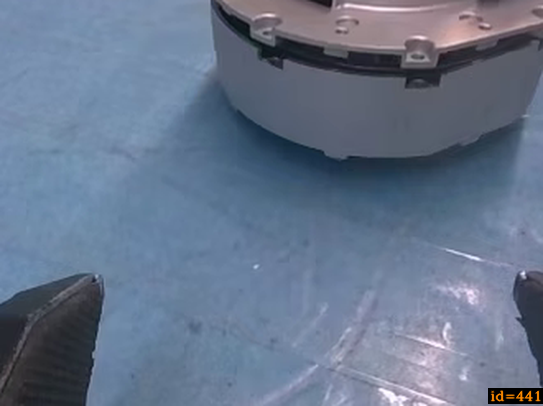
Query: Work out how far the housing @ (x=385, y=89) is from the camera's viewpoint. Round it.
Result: About 15 cm.
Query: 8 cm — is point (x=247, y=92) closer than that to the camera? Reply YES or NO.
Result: NO.
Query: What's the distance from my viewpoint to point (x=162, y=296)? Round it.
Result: About 15 cm.
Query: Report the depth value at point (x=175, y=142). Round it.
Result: About 19 cm.
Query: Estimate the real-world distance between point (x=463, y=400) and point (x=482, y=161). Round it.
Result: About 7 cm.
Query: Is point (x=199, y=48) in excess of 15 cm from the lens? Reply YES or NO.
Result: YES.
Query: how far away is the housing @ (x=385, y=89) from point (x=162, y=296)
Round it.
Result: About 7 cm.
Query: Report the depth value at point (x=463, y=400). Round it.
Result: About 13 cm.
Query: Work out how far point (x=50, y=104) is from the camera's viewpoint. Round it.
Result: About 20 cm.
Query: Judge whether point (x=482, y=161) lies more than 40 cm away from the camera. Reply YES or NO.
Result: NO.
